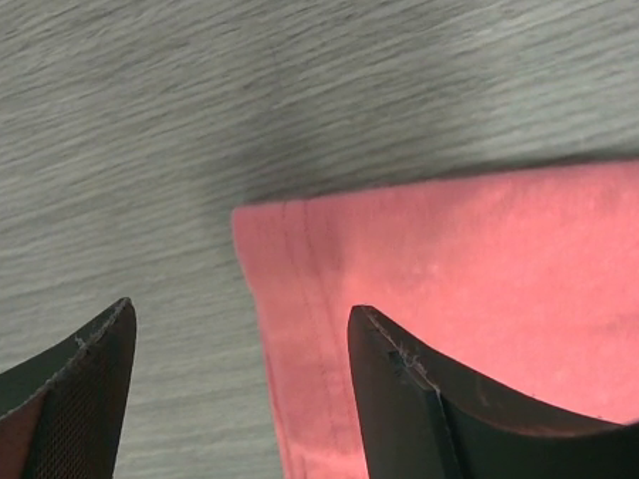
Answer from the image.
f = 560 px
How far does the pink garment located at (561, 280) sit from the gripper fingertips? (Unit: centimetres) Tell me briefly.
8.8 cm, roughly.
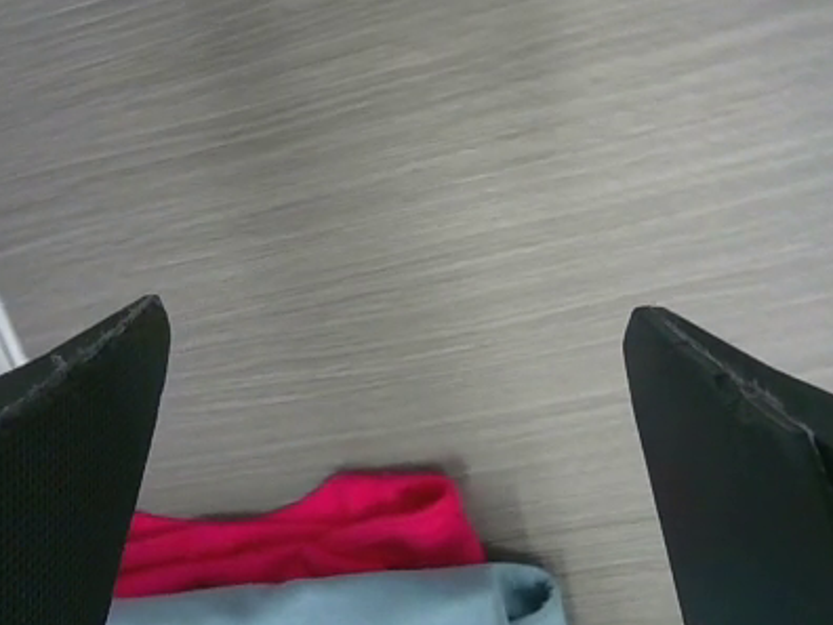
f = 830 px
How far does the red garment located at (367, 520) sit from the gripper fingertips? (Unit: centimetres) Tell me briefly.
28.4 cm, roughly.
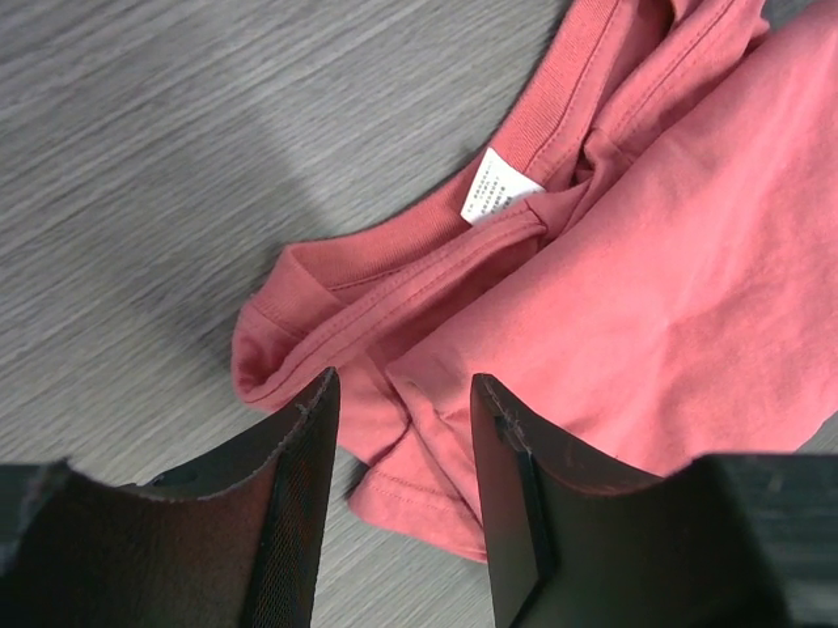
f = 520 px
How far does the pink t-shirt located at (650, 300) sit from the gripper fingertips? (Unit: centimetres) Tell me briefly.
10.8 cm, roughly.
